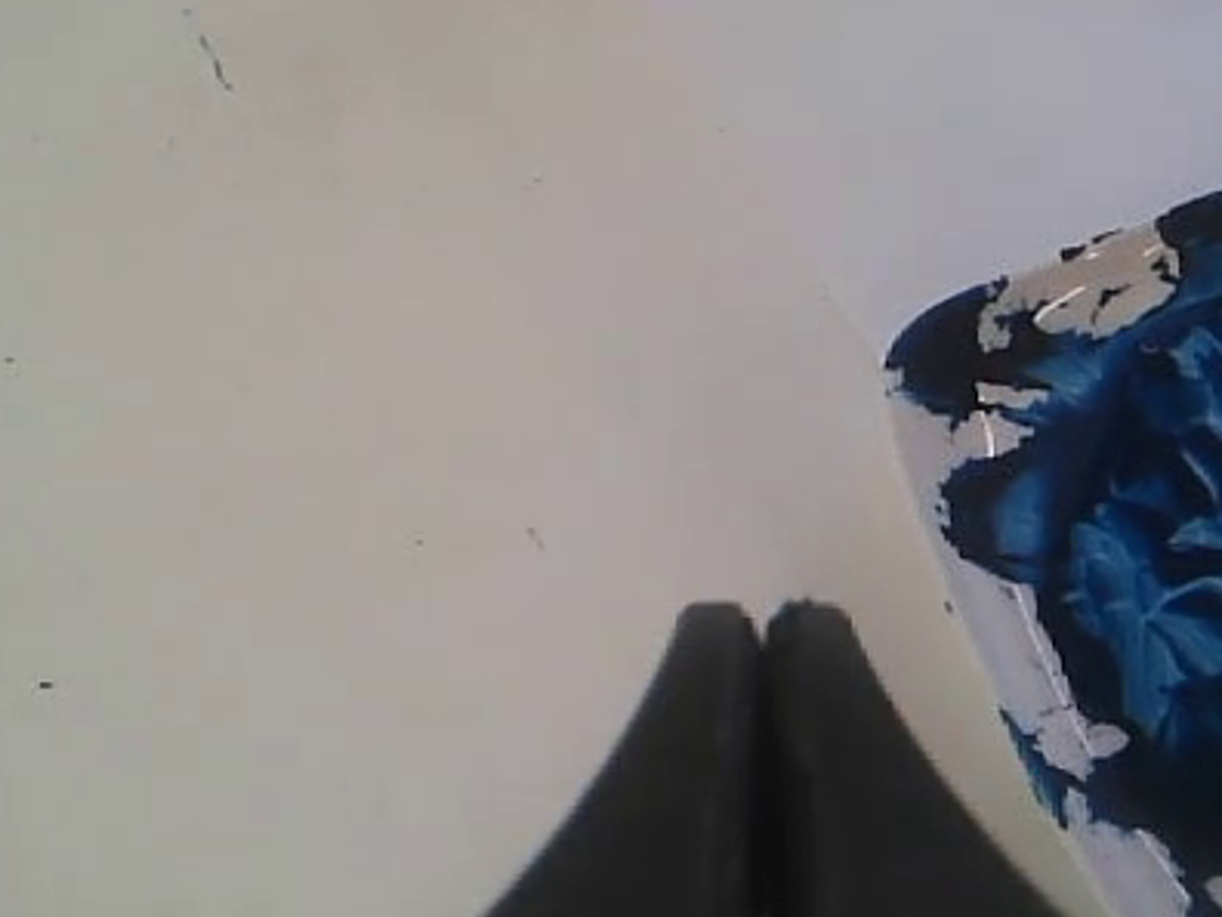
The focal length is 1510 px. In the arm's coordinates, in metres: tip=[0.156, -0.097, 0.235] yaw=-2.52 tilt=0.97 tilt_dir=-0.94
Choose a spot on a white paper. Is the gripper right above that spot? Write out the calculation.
White paper: pixel (992, 103)
Going straight down, the gripper lands: below the picture
Error right in the picture ≈ 0.075 m
Error up in the picture ≈ 0.283 m
Picture right, in the arm's axes = (cos(yaw), sin(yaw)) = (cos(-2.52), sin(-2.52)) = (-0.813, -0.582)
Picture up, in the arm's axes = (-sin(yaw), cos(yaw)) = (0.582, -0.813)
Move = error right * picture right + error up * picture up = 0.075 * (-0.813, -0.582) + 0.283 * (0.582, -0.813) = (0.104, -0.274) m
Target = tip + move = (0.156, -0.097) + (0.104, -0.274) = (0.260, -0.371) m
Distance to move = sqrt(0.104^2 + (-0.274)^2) = 0.293 m
Lined up (within 0.02 m)? 0.293 >= 0.02, so no
